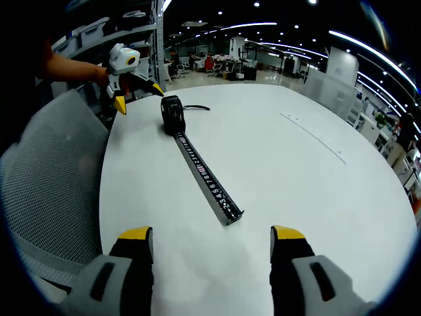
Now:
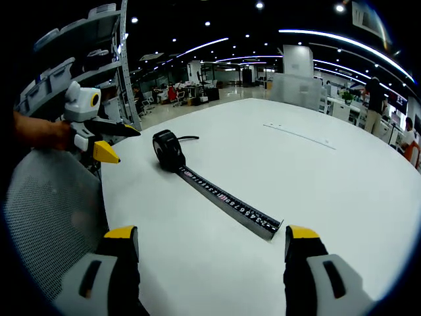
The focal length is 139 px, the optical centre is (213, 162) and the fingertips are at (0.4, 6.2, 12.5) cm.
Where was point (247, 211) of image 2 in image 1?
[216, 189]
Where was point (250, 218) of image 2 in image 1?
[216, 196]
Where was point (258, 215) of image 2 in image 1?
[224, 196]
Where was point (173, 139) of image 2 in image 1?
[177, 106]
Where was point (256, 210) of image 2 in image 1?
[224, 191]
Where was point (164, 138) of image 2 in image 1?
[169, 102]
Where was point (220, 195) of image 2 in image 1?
[199, 166]
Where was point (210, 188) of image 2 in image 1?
[194, 157]
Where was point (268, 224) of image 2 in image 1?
[229, 209]
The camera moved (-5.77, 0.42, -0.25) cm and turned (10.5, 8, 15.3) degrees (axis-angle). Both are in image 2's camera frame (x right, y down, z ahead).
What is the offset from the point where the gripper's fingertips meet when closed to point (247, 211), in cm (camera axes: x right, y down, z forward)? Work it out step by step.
Match in image 1: (216, 189)
Lens distortion: too large to triangulate
Estimated depth ~ 18.9 cm
Right of the camera ~ 5.0 cm
Down from the camera ~ 7.1 cm
Offset = (right, down, depth) - fingertips = (5.0, 7.1, 18.9) - (0.4, 6.2, 12.5) = (4.6, 0.9, 6.4) cm
Would the fingertips close on that exact spot? no
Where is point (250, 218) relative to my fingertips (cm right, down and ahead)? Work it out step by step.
Match in image 1: (216, 196)
Lens distortion: too large to triangulate
Estimated depth ~ 17.8 cm
Right of the camera ~ 5.3 cm
Down from the camera ~ 7.8 cm
Offset = (right, down, depth) - fingertips = (5.3, 7.8, 17.8) - (0.4, 6.2, 12.5) = (4.9, 1.6, 5.3) cm
Would the fingertips close on that exact spot? no
